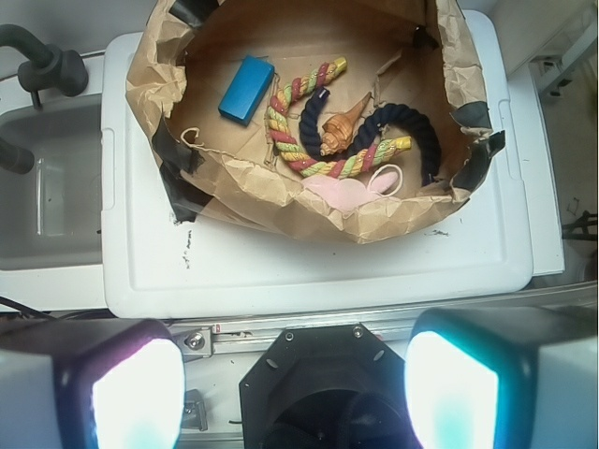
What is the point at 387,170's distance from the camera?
28.7cm

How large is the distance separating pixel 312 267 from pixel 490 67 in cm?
29.4

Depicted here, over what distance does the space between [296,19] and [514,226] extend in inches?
12.33

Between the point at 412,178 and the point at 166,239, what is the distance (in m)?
0.248

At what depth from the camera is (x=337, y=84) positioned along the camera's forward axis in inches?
12.23

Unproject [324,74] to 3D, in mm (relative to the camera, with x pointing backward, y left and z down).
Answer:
(-306, -40, -156)

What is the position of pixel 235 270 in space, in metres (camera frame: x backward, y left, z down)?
(-0.307, 0.049, 0.041)

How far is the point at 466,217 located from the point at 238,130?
0.250m

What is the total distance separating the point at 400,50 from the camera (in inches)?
12.02

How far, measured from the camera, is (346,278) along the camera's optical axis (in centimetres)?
30.5

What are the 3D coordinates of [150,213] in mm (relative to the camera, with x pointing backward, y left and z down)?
(-312, 137, -16)

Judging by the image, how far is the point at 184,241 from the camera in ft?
1.016

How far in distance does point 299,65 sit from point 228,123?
96 mm

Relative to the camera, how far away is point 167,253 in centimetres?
30.9

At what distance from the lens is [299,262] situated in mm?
306

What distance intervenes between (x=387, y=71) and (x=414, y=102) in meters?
0.043

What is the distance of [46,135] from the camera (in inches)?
13.38

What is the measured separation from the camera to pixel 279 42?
1.033 feet
